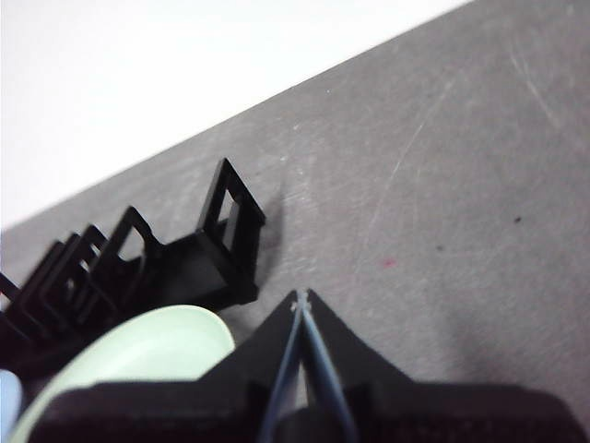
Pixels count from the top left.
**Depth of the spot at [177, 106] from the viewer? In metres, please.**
Somewhere near 0.777 metres.

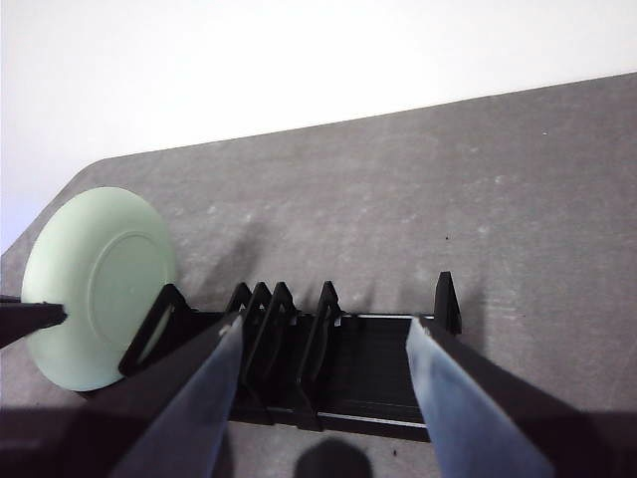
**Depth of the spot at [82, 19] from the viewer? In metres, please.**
Somewhere near 0.761 metres.

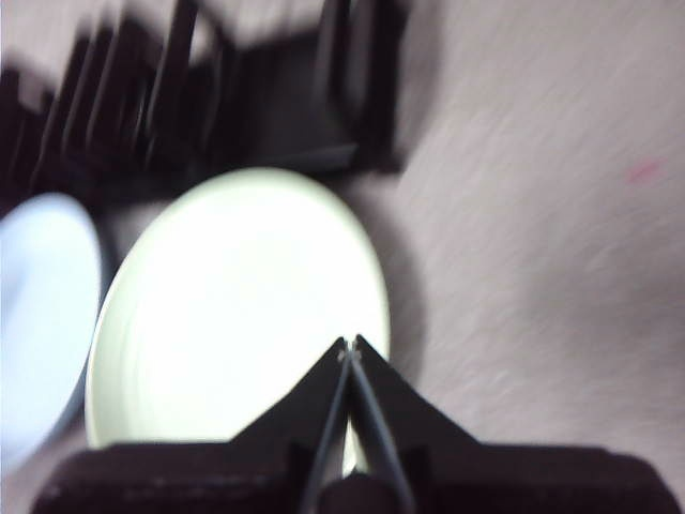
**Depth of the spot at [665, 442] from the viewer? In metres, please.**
Somewhere near 0.178 metres.

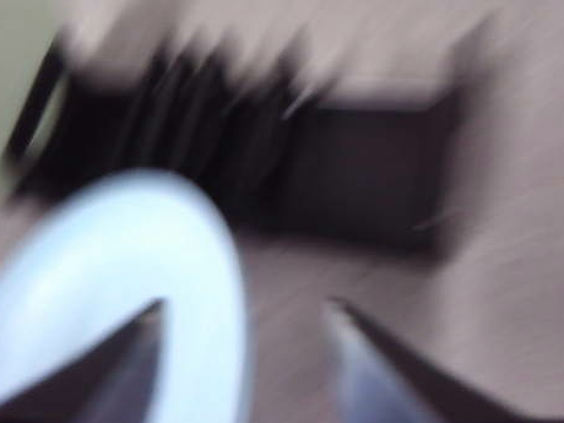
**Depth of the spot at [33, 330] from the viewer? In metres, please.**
Somewhere near 0.302 metres.

